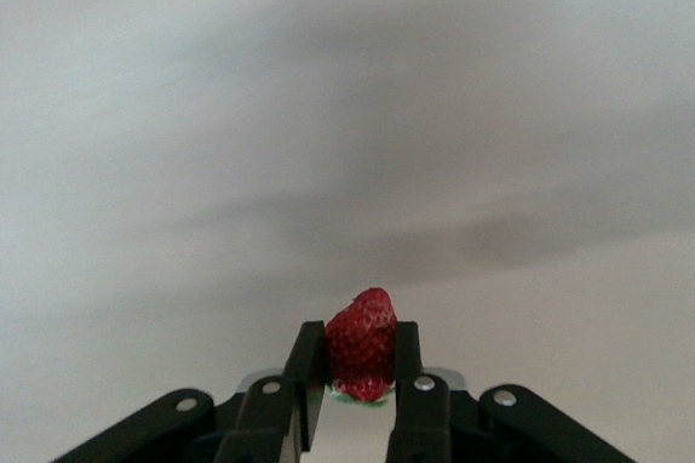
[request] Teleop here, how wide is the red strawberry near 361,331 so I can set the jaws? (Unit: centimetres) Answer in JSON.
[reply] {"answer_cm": 2}
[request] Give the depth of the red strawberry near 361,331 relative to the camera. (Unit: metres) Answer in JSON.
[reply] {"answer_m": 0.15}
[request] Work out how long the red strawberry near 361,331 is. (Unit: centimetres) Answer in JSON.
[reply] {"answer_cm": 3}
